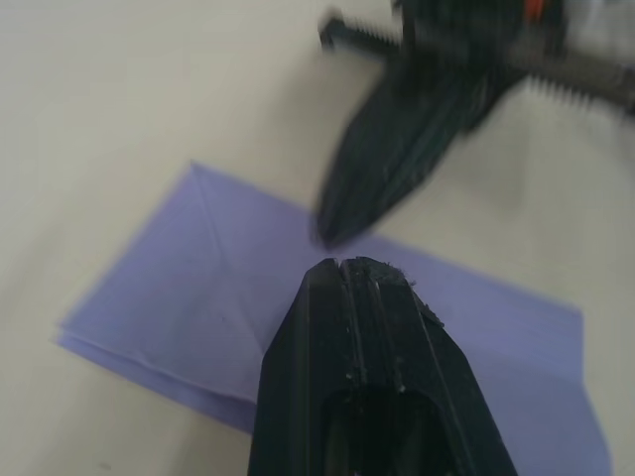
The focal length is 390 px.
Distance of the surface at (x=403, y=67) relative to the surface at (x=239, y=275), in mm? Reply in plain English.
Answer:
The real-world distance between the surface at (x=239, y=275) and the surface at (x=403, y=67) is approximately 83 millimeters.
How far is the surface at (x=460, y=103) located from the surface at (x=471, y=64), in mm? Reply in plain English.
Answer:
The distance separating the surface at (x=460, y=103) and the surface at (x=471, y=64) is roughly 13 millimeters.
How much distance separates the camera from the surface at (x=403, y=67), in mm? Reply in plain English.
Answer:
The depth of the surface at (x=403, y=67) is 125 millimeters.
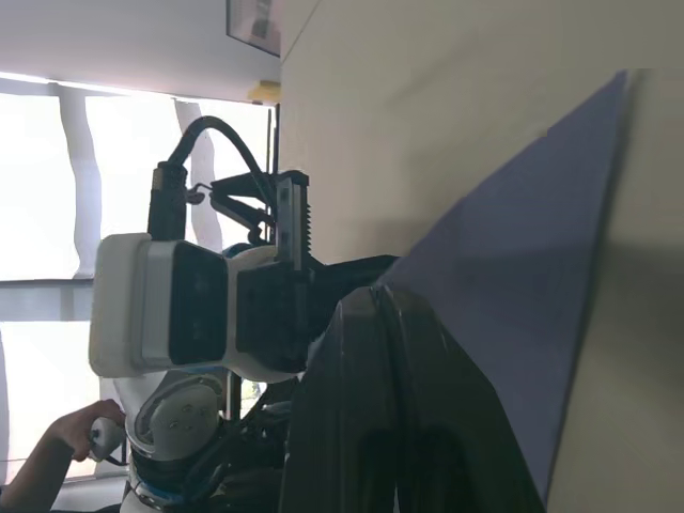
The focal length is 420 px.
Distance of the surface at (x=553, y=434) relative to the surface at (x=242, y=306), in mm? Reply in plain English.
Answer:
The real-world distance between the surface at (x=242, y=306) and the surface at (x=553, y=434) is approximately 115 millimeters.
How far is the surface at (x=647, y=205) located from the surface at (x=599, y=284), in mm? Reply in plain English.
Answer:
The distance separating the surface at (x=647, y=205) and the surface at (x=599, y=284) is roughly 23 millimeters.
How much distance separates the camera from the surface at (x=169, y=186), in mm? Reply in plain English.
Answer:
The depth of the surface at (x=169, y=186) is 151 millimeters.
